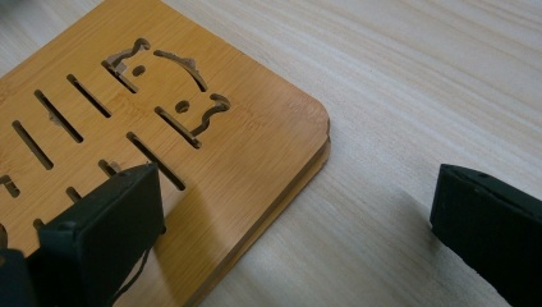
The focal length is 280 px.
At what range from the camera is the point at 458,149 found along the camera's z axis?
0.107m

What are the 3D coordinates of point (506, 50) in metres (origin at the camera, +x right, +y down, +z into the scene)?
(0.104, -0.046, 0.121)

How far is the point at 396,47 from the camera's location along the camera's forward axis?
0.127m

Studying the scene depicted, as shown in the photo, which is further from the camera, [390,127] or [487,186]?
[390,127]

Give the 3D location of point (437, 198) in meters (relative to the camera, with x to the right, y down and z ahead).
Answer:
(0.050, 0.013, 0.083)

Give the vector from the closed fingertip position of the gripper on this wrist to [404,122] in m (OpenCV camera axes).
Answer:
(0.046, -0.021, 0.001)

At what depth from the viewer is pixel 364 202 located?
0.338ft

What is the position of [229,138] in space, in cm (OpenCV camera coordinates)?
(-1.5, -0.6, 10.3)

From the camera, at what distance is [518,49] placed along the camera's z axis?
4.74 inches

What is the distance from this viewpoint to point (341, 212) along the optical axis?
10.2 centimetres

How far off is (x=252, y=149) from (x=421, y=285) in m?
0.073

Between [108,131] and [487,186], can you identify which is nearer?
[487,186]

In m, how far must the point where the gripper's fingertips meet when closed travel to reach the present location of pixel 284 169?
0.014

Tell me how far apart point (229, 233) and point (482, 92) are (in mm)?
117

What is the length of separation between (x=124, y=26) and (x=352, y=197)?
12.8cm

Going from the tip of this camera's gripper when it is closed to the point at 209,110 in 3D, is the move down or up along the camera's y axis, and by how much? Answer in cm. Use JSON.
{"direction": "up", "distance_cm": 2.4}

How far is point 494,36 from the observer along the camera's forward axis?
12.4cm

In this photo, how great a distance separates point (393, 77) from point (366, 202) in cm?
5.8

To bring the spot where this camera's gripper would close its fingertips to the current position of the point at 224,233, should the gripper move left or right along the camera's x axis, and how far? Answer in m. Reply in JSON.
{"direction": "left", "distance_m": 0.024}

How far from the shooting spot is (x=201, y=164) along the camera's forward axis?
10.1 centimetres

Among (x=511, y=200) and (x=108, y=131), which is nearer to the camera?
(x=511, y=200)

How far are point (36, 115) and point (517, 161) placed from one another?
184 millimetres

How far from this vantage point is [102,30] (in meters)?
0.125

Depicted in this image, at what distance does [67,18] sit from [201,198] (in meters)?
0.150

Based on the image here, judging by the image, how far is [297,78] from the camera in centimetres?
12.7
